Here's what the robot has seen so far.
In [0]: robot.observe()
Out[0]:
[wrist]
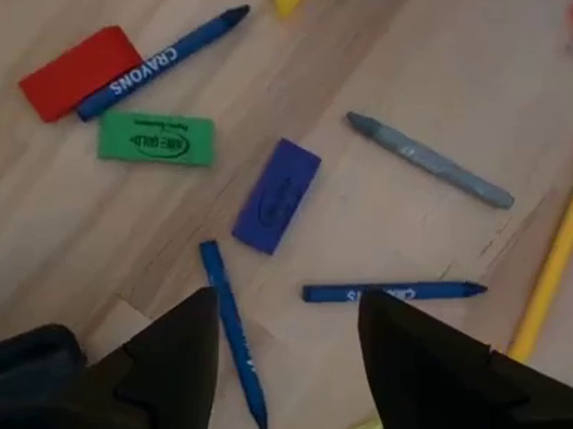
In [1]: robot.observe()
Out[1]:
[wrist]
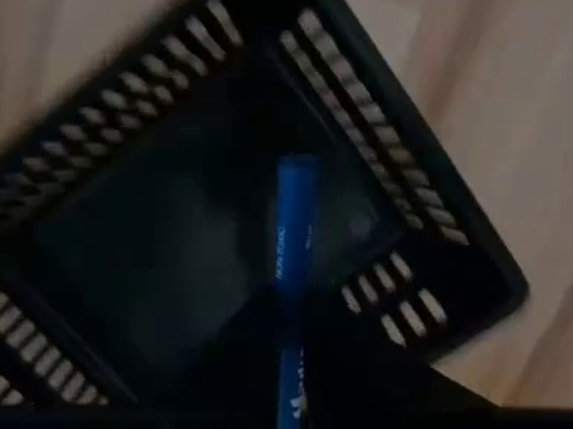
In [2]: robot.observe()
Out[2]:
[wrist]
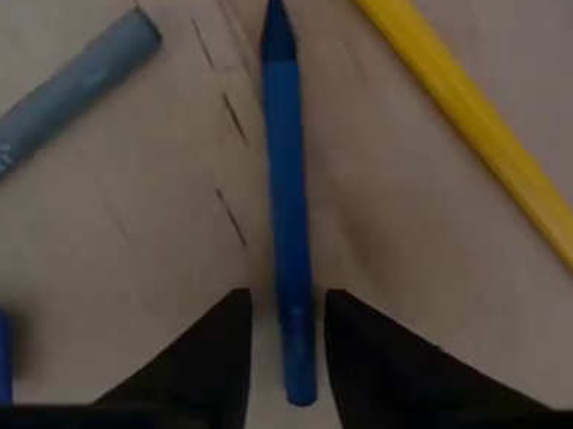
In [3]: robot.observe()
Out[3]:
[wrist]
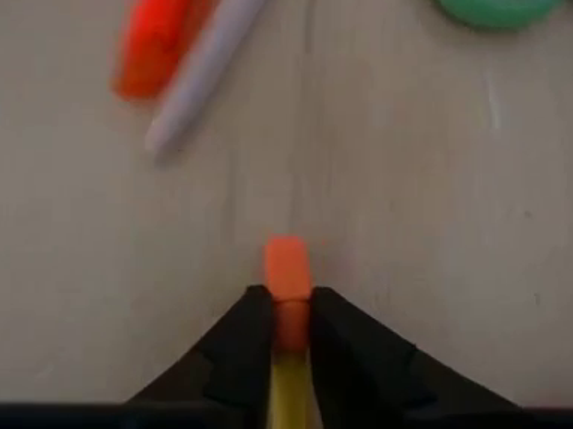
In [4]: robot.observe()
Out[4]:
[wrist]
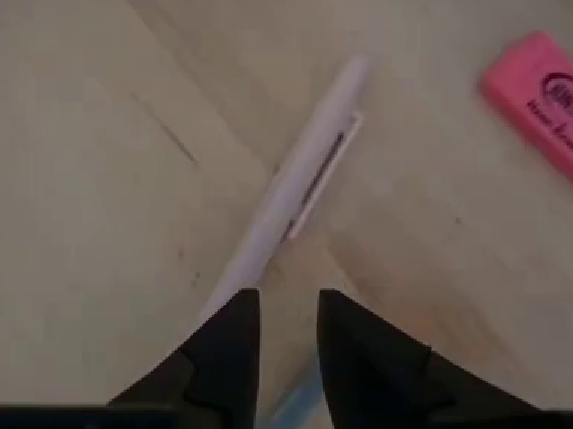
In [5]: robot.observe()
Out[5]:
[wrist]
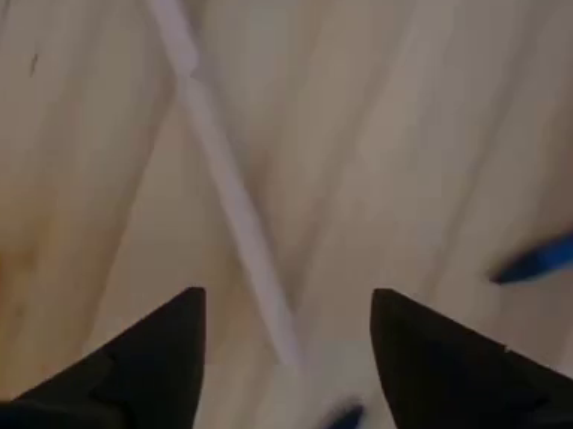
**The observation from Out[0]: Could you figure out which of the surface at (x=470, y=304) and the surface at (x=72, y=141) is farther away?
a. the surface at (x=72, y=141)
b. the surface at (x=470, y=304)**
b

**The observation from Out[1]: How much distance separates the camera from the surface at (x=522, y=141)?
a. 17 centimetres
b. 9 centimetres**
a

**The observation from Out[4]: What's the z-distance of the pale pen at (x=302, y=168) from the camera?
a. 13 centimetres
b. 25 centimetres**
a

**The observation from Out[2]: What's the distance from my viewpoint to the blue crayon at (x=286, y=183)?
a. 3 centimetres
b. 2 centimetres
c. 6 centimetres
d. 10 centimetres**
d

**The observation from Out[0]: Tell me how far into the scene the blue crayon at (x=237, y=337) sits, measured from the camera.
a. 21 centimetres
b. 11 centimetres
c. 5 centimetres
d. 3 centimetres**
a

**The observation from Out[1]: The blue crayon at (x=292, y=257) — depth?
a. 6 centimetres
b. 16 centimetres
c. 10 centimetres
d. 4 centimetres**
c

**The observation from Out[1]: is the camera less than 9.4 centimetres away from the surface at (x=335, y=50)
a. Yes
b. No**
b

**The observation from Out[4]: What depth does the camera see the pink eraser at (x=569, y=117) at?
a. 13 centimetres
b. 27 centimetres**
a

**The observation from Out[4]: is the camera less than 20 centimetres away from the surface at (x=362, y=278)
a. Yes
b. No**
a

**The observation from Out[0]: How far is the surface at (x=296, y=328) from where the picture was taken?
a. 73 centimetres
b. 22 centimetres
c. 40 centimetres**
b

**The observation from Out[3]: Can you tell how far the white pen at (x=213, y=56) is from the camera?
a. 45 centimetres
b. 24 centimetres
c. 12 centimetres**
c

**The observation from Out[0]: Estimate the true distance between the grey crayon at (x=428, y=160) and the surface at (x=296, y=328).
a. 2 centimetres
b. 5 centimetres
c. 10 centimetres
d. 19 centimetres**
c

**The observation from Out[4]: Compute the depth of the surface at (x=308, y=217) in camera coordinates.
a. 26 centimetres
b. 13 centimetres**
b

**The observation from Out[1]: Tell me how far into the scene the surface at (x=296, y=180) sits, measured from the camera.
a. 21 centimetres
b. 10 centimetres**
b

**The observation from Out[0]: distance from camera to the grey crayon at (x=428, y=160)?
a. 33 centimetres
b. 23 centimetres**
b

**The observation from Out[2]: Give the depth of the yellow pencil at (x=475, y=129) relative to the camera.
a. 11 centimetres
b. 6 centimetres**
a

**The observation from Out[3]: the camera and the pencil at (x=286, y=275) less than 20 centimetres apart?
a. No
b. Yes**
b

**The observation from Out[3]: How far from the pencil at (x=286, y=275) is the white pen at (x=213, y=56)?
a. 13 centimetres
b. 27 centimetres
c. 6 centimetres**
c

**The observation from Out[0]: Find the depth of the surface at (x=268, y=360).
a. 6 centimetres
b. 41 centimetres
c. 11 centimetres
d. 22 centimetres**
d

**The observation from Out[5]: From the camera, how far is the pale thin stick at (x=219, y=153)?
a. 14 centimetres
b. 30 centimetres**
a

